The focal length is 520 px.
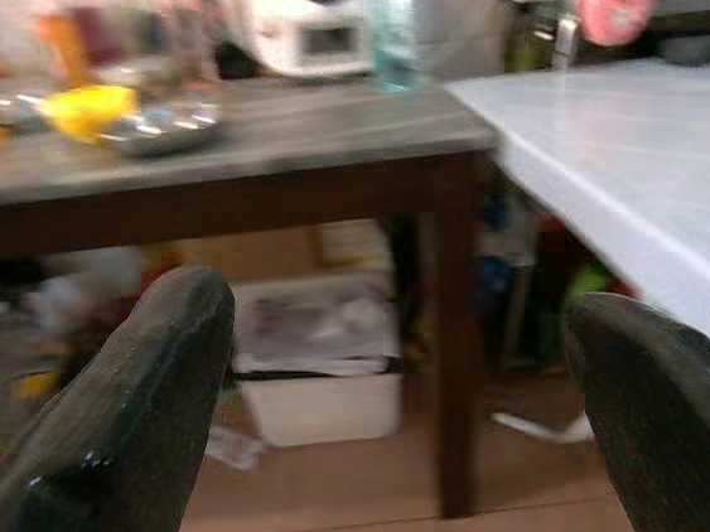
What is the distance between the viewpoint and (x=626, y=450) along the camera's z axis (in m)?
0.079

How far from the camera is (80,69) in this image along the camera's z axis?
0.862 metres

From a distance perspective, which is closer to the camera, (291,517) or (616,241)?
(616,241)

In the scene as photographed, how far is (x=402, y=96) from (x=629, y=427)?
0.695 m

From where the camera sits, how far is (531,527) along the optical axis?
87.0 cm

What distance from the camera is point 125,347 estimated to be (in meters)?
0.071

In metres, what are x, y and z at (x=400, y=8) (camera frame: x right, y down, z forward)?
(0.063, -0.359, 0.707)

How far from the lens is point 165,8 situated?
91.9 cm

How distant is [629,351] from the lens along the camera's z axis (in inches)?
3.09

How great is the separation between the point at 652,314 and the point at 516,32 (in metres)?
1.065

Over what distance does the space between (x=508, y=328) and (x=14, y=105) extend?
963mm

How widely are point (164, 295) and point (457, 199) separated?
525 mm

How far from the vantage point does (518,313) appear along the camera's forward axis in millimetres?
1046

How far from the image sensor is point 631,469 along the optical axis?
78mm

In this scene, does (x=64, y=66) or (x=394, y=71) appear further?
(x=64, y=66)

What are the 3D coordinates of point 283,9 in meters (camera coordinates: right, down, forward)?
(-0.125, -0.444, 0.882)

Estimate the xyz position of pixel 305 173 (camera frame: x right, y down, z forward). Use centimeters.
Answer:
(-5.3, -9.9, 54.5)

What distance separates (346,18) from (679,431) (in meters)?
0.918

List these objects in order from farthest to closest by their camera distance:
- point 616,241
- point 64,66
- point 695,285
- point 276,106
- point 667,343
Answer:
point 64,66 → point 276,106 → point 616,241 → point 695,285 → point 667,343

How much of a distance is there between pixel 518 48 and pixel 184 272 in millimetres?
1072

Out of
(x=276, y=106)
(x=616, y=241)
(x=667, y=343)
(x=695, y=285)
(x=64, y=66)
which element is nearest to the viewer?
(x=667, y=343)

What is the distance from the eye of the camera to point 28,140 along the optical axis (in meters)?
0.713

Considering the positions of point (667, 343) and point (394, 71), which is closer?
point (667, 343)
